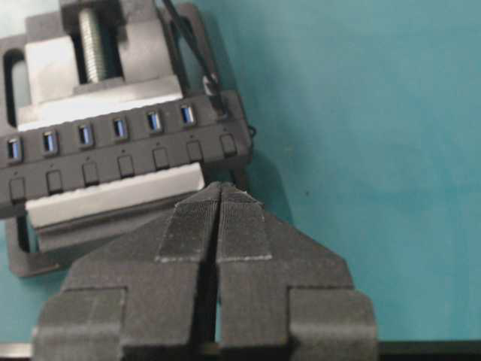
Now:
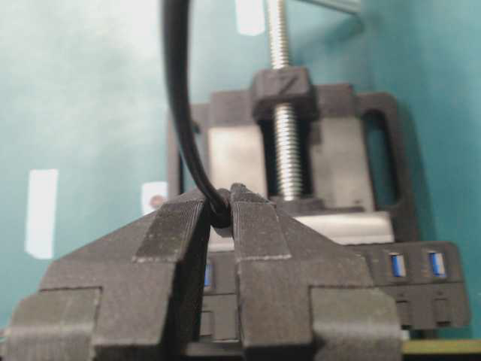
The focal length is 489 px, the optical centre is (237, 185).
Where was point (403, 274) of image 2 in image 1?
[192, 120]
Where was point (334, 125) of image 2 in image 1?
[138, 27]
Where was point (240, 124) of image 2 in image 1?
[53, 38]
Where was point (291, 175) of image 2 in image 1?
[96, 63]
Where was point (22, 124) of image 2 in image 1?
out of view
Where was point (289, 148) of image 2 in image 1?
[94, 42]
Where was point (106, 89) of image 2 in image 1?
out of view
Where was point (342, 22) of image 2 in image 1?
out of view
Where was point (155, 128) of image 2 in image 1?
out of view
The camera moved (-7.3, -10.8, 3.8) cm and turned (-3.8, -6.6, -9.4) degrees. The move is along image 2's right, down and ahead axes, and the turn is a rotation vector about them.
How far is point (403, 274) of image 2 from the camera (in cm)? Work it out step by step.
Same point in image 1: (192, 120)
Lens distortion: small
Without the rotation = (192, 120) rotated by (3.8, 6.6, 9.4) degrees = (262, 85)
Parallax in y = 85 - 274 = -189 px
Pixels from centre = 85 - 185 = -100 px
Depth = (focal length · move down - pixels from centre · move ahead) / parallax = (489 · (-10.8) - (-100) · 3.8) / (-189) = (-5281.2 - (-380)) / (-189) = -4901.2 / (-189) = 25.9 cm
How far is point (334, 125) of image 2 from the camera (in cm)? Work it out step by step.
Same point in image 1: (138, 27)
Lens distortion: small
Without the rotation = (138, 27) rotated by (3.8, 6.6, 9.4) degrees = (224, -17)
Parallax in y = -17 - 125 = -142 px
Pixels from centre = -17 - 185 = -202 px
Depth = (focal length · move down - pixels from centre · move ahead) / parallax = (489 · (-10.8) - (-202) · 3.8) / (-142) = (-5281.2 - (-767.6)) / (-142) = -4513.6 / (-142) = 31.8 cm
